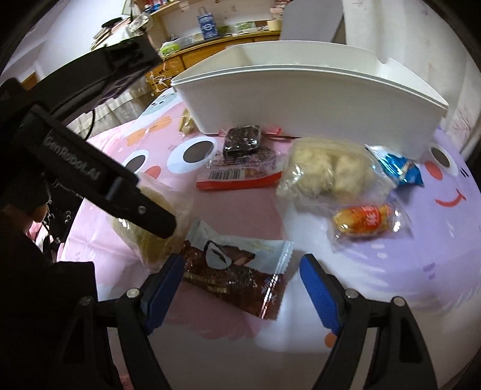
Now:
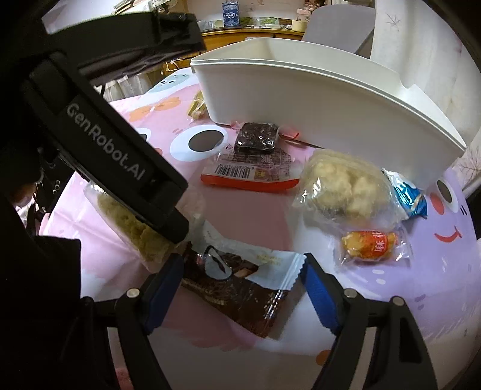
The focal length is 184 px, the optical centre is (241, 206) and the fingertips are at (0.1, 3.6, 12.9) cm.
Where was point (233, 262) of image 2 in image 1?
[232, 252]
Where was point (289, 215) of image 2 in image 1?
[278, 205]
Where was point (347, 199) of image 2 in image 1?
[327, 178]
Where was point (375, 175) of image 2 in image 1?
[356, 151]
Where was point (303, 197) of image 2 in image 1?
[285, 185]
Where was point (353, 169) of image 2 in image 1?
[332, 150]
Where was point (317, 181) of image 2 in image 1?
[296, 167]
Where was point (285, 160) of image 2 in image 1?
[271, 156]
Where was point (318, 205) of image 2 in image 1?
[301, 190]
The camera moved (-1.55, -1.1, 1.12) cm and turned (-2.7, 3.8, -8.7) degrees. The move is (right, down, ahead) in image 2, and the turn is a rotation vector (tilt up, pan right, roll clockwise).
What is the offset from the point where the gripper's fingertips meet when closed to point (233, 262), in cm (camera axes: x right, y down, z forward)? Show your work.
Same point in image 1: (232, 252)
Lens distortion: small
With the camera's turn undone = (232, 252) rotated by (2.7, -3.8, 8.7) degrees = (214, 240)
Disparity in y = 240 - 262 = -22 px
Pixels from centre = 240 - 206 = 34 px
Depth = (focal length · move down - pixels from centre · move ahead) / disparity = (184 · (-1.1) - 34 · 1.12) / (-22) = (-202.4 - 38.08) / (-22) = -240.48 / (-22) = 10.9 cm
Right of the camera = (x - centre x) · depth / focal length = (233 - 241) · 10.9 / 184 = -0.5 cm
Down from the camera = (y - centre y) · depth / focal length = (262 - 206) · 10.9 / 184 = 3.3 cm
Offset = (right, down, depth) - fingertips = (-0.5, 3.3, 10.9) - (0.1, 3.6, 12.9) = (-0.6, -0.3, -2.0) cm
Between the fingers? yes
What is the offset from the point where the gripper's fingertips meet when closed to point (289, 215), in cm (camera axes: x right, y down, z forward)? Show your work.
Same point in image 1: (278, 205)
Lens distortion: small
With the camera's turn undone = (278, 205) rotated by (2.7, -3.8, 8.7) degrees = (266, 201)
Disparity in x = 266 - 289 = -23 px
Pixels from centre = 266 - 241 = 25 px
Depth = (focal length · move right - pixels from centre · move ahead) / disparity = (184 · (-1.55) - 25 · 1.12) / (-23) = (-285.2 - 28) / (-23) = -313.2 / (-23) = 13.6 cm
Right of the camera = (x - centre x) · depth / focal length = (289 - 241) · 13.6 / 184 = 3.5 cm
Down from the camera = (y - centre y) · depth / focal length = (215 - 206) · 13.6 / 184 = 0.7 cm
Offset = (right, down, depth) - fingertips = (3.5, 0.7, 13.6) - (0.1, 3.6, 12.9) = (3.4, -2.9, 0.7) cm
Between the fingers? no
